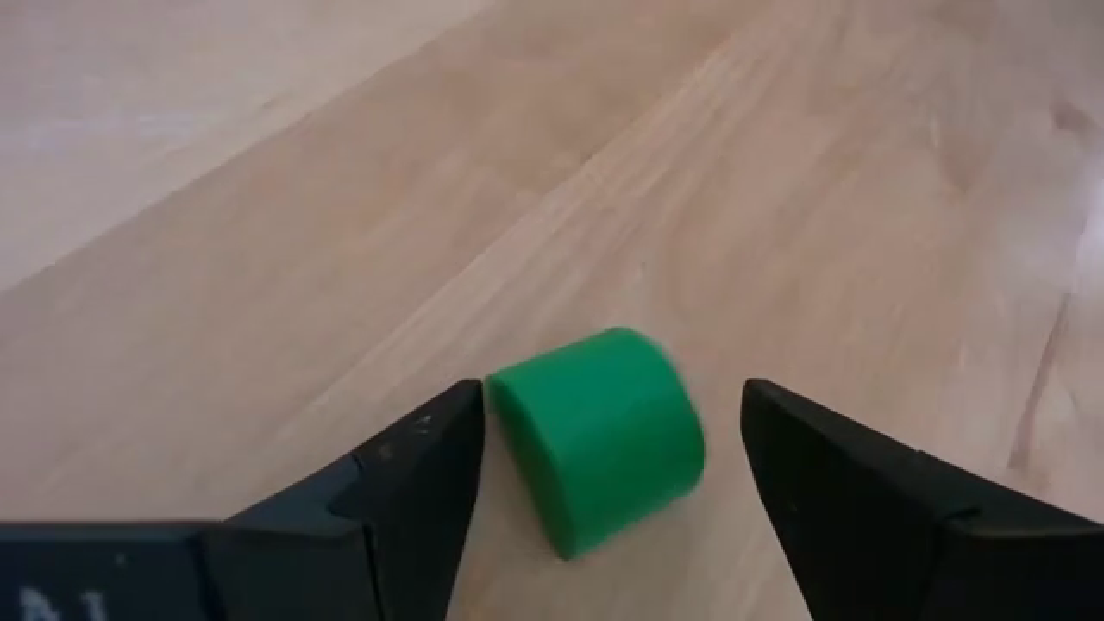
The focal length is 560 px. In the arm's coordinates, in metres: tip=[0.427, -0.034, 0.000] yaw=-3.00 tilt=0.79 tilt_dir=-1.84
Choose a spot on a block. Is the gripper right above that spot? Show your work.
Block: at (601, 437)
Where the gripper would land: (608, 413)
Error right in the image ≈ -0.006 m
Error up in the image ≈ -0.006 m
Image right, in the arm's axes = (cos(yaw), sin(yaw)) = (cos(-3.00), sin(-3.00)) = (-0.990, -0.141)
Image up, in the arm's axes = (-sin(yaw), cos(yaw)) = (0.141, -0.990)
Move = error right · image right + error up · image up = -0.006 · (-0.990, -0.141) + (-0.006) · (0.141, -0.990) = (0.005, 0.007) m
Goal = tip + move = (0.427, -0.034) + (0.005, 0.007) = (0.432, -0.027) m
Length of the move = √(0.005² + 0.007²) = 0.009 m
Lined up (within 0.02 m)? 0.009 < 0.02, so yes
